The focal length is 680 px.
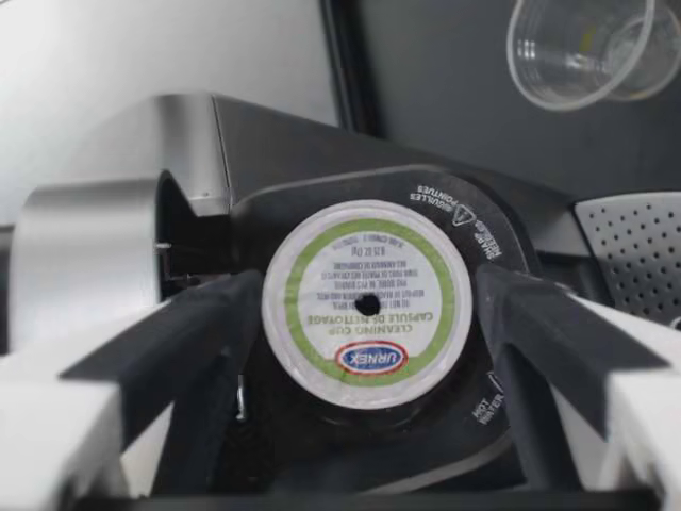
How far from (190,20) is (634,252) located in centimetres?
40.9

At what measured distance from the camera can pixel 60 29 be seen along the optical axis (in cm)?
53.3

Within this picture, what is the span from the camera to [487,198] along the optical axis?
18.4cm

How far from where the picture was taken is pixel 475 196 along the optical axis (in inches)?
7.28

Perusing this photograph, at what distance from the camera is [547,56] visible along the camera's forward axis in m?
0.40

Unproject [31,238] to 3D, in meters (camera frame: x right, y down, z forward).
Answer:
(-0.076, -0.003, 0.156)

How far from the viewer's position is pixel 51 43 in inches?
20.83

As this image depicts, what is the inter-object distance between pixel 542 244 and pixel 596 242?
0.148 ft

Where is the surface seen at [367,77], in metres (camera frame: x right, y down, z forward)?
(0.005, -0.159, 0.616)

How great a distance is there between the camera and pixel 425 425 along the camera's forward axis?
0.580 feet

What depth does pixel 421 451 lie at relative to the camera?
176mm

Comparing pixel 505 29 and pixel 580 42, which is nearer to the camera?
pixel 580 42

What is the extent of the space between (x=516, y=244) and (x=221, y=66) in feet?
1.52

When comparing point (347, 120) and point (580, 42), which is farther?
point (347, 120)

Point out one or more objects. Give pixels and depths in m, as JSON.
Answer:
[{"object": "black capsule container", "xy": [484, 240], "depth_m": 0.182}]

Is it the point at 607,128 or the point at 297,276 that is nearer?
the point at 297,276

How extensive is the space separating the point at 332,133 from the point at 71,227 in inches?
5.90

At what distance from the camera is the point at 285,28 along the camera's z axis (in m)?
0.62
